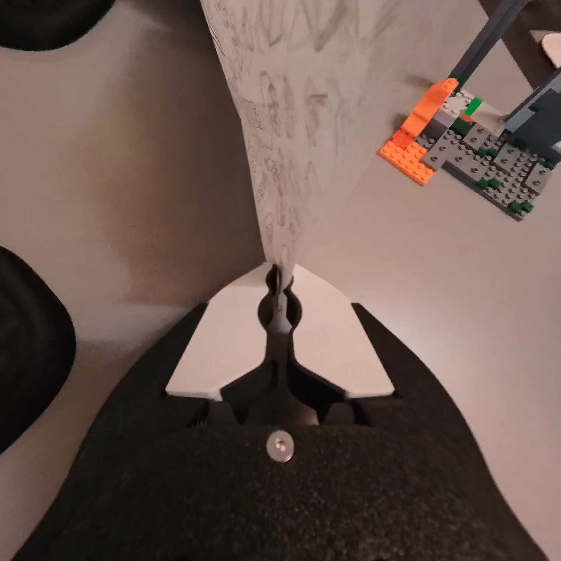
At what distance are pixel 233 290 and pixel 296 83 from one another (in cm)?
7.4

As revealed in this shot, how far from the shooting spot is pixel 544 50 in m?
0.28

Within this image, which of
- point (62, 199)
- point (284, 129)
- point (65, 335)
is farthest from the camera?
point (62, 199)

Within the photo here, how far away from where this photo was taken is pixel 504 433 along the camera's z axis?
0.15 metres

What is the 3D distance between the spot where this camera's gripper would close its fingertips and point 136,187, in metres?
0.12

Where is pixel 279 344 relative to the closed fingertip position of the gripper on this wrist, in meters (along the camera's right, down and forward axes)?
(-0.001, 0.049, 0.005)

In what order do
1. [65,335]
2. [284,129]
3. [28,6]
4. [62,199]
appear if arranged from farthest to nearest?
1. [28,6]
2. [62,199]
3. [65,335]
4. [284,129]

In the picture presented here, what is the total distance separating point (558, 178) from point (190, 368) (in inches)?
13.67

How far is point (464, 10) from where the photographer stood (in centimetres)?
28.9

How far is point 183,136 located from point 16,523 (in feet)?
0.81

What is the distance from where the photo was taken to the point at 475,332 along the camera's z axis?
0.17m

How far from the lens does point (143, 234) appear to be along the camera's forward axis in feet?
0.53

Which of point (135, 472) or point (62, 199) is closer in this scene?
point (135, 472)

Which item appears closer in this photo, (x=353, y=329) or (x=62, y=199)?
(x=353, y=329)

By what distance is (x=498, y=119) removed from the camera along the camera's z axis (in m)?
0.23

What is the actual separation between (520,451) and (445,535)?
0.571 feet

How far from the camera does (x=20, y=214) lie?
0.15m

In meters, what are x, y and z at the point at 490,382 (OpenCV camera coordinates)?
(0.140, 0.068, 0.156)

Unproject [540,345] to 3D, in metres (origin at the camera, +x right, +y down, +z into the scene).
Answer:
(0.186, 0.047, 0.168)

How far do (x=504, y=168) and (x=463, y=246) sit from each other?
9.1 centimetres

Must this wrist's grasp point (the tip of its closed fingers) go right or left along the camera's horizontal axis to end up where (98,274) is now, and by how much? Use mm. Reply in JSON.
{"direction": "left", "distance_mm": 116}

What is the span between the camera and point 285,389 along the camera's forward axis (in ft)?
0.47

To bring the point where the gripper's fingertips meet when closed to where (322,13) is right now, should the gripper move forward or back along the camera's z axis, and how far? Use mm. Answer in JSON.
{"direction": "back", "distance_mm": 100}

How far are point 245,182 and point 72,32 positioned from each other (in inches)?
8.02

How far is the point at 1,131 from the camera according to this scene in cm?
17.2

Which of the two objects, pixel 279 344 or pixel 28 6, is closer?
pixel 279 344

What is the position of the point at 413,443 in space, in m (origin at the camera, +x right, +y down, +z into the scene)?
(0.030, 0.037, 0.053)
